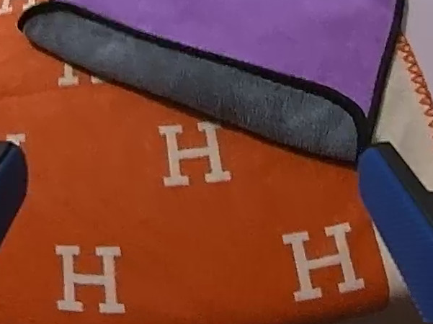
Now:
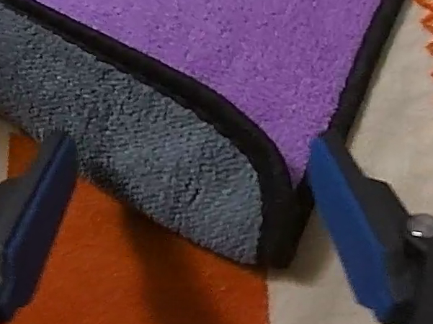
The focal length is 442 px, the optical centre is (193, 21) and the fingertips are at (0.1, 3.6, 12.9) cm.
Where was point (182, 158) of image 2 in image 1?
[320, 116]
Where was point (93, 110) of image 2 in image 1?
[274, 104]
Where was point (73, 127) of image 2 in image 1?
[266, 113]
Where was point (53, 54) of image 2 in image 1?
[249, 81]
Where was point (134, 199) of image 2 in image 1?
[299, 140]
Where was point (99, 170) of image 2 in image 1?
[281, 130]
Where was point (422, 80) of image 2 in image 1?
[407, 82]
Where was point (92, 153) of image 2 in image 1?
[276, 122]
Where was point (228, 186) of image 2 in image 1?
[341, 125]
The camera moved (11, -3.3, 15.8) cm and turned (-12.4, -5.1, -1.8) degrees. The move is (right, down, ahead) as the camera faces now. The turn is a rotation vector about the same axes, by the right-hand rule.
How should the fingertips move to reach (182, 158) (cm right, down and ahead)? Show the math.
Match in image 1: (320, 116)
Lens distortion: small
Corrected for the turn = (320, 116) rotated by (12.4, 5.1, 1.8) degrees = (359, 25)
Disparity in x = 359 − 182 = 177 px
Pixels from centre = 359 − 193 = 166 px
Depth = (focal length × move right − pixels from centre × move ahead) / disparity = (442 × 11 − 166 × 15.8) / 177 = (4862 − 2622.8) / 177 = 2239.2 / 177 = 12.7 cm
Right of the camera ≈ -0.3 cm
Down from the camera ≈ 4.1 cm
From the fingertips = (right, down, depth) − fingertips = (-0.3, 4.1, 12.7) − (0.1, 3.6, 12.9) = (-0.4, 0.5, -0.2) cm
Would closing now pinch that exact spot? yes
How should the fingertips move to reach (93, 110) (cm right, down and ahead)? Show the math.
Match in image 1: (274, 104)
Lens distortion: small
Corrected for the turn = (274, 104) rotated by (12.4, 5.1, 1.8) degrees = (313, 11)
Disparity in x = 313 − 93 = 220 px
Pixels from centre = 313 − 193 = 120 px
Depth = (focal length × move right − pixels from centre × move ahead) / disparity = (442 × 11 − 120 × 15.8) / 220 = (4862 − 1896) / 220 = 2966 / 220 = 13.5 cm
Right of the camera ≈ -3.2 cm
Down from the camera ≈ 2.8 cm
From the fingertips = (right, down, depth) − fingertips = (-3.2, 2.8, 13.5) − (0.1, 3.6, 12.9) = (-3.3, -0.8, 0.6) cm
Would closing now pinch that exact spot? maybe
